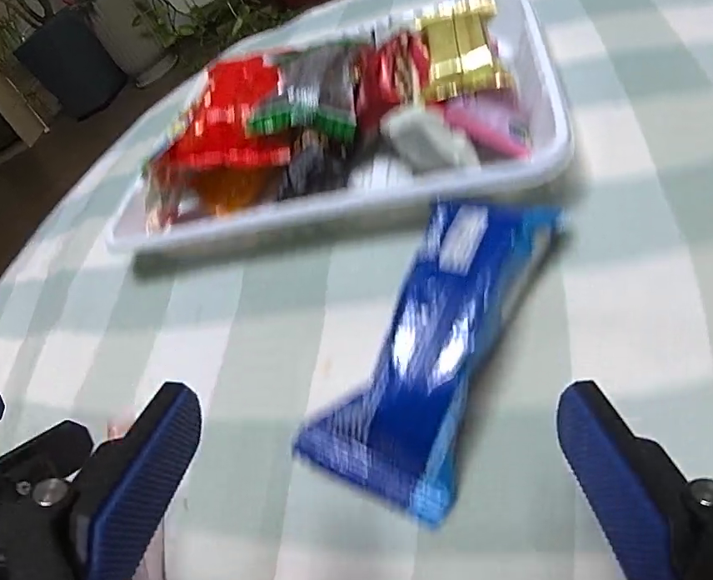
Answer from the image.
Checking: how far is point (630, 456) from my camera right now (cm)?
Answer: Looks like 8.1 centimetres.
Estimate the true distance between point (630, 35) and point (480, 378). [cm]
Answer: It's about 25.0 centimetres.
Relative to point (582, 543), how far back does point (110, 339) sit (cm)?
Answer: That's about 15.3 centimetres.
Give the depth of point (630, 35) relative to the camera. [cm]
Answer: Point (630, 35) sits about 26.6 centimetres away.
I need the actual distance from point (640, 418) to point (582, 543), not the on-screen one. [cm]
Answer: Close to 4.6 centimetres.
From where this photo was taken, how far away is point (480, 378) (cm)?
Answer: That's 18.5 centimetres.
Check whether point (77, 257) lies at a greater depth than point (640, 418). Write 1 for yes and 0 for no.
Answer: 1
Give me the direct distance from point (110, 339) to point (77, 257). [cm]
Answer: Best guess: 11.8 centimetres.
